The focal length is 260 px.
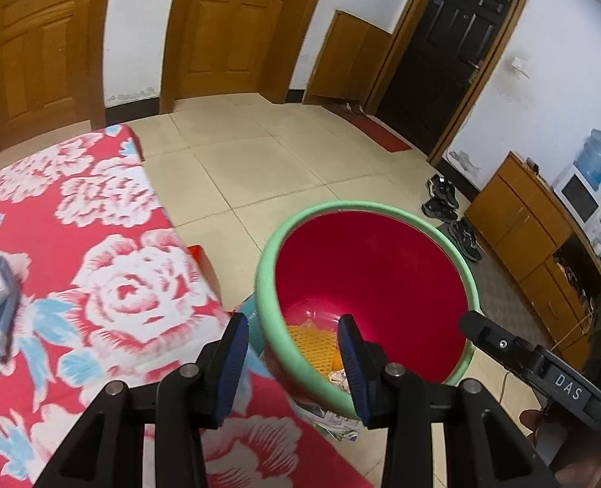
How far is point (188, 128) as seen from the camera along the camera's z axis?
4.308 feet

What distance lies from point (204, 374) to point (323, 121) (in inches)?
80.63

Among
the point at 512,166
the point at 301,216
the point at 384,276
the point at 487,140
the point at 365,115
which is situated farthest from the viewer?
the point at 365,115

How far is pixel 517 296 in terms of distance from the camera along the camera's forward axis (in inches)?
47.07

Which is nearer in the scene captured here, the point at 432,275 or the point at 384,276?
the point at 432,275

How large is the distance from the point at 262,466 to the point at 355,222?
28.3 cm

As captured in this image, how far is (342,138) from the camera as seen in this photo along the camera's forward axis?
1.736 m

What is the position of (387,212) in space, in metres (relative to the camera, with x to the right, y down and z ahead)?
(0.108, -0.040, 0.317)

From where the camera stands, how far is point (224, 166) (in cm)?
116.5

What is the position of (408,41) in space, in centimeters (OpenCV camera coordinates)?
(102.3, -191.4, 177.9)

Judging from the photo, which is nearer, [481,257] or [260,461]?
[260,461]

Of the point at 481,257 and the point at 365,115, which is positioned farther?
the point at 365,115

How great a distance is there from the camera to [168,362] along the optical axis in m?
0.125

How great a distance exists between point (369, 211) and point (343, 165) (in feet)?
4.065

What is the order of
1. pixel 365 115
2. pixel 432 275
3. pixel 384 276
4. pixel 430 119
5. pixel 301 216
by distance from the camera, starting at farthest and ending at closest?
pixel 365 115
pixel 430 119
pixel 384 276
pixel 432 275
pixel 301 216

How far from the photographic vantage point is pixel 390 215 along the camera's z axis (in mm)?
319

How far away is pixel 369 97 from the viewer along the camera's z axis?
87.93 inches

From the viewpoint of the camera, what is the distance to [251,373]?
13.6 cm

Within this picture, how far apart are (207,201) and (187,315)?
3.034 feet

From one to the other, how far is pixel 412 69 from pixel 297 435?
8.859 ft

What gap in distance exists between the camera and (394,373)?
74mm

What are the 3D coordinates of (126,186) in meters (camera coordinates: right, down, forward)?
(-0.160, -0.055, 0.201)

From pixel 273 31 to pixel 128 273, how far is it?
2.146 m
